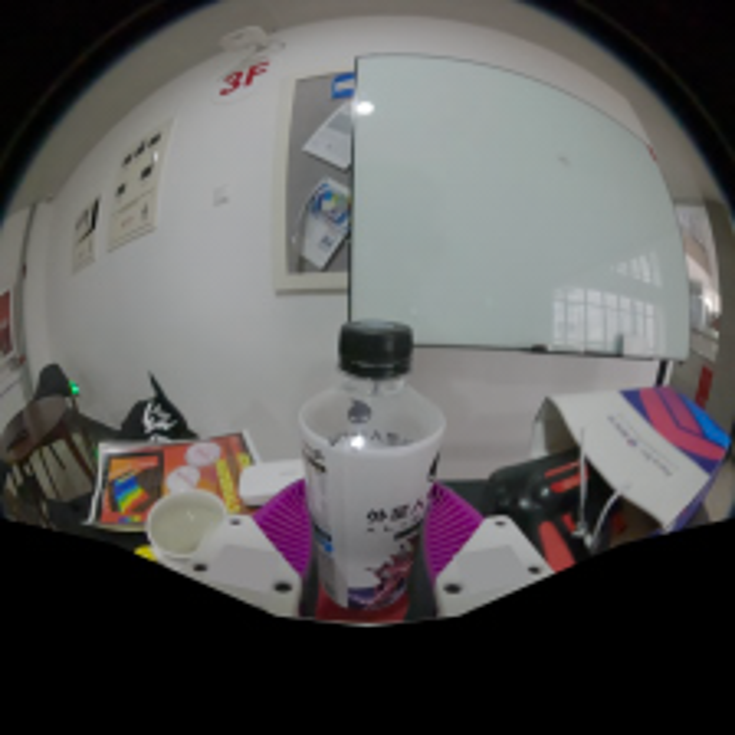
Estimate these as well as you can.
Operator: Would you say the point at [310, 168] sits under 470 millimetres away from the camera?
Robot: no
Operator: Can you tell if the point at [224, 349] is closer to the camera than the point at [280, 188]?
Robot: no
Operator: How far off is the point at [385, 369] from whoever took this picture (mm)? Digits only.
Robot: 100
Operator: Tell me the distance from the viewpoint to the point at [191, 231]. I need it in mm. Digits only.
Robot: 997
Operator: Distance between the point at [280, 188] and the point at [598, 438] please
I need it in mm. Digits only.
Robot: 1177
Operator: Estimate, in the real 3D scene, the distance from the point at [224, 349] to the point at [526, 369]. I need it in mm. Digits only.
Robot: 1276
